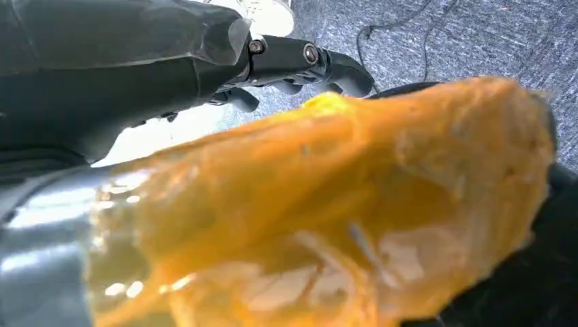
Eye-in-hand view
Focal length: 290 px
Measured from the camera, the surface at (490, 38) is 17.0 inches away.
The z-distance from the camera to the surface at (459, 71) is 18.8 inches.
The nearer to the camera, of the surface at (452, 45) and the surface at (362, 49), is the surface at (452, 45).
